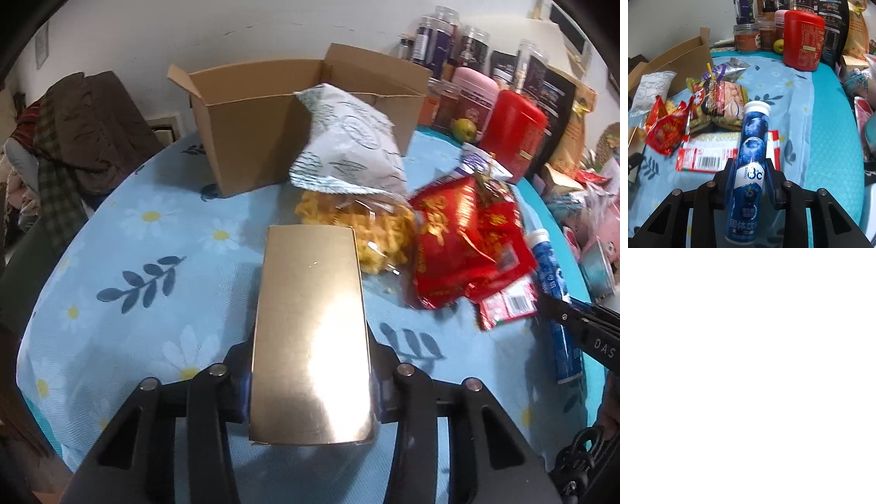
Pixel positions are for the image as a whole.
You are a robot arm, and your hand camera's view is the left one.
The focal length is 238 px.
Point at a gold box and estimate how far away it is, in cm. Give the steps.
Position in the image: (310, 330)
Opposite edges: (253, 335), (367, 335)
Size in pixels = 367 − 253 = 114 px
Actual size ≈ 4.5 cm
Distance = focal length × actual size ÷ size in pixels = 238 × 4.5 ÷ 114 = 9.4 cm
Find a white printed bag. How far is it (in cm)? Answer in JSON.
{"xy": [349, 151], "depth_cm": 12.1}
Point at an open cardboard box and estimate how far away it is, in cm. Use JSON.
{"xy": [256, 128], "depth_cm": 15.4}
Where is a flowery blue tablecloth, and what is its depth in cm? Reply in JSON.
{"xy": [128, 248], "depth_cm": 14.1}
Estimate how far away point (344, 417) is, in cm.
7.2
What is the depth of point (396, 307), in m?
0.14
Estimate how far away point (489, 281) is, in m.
0.11
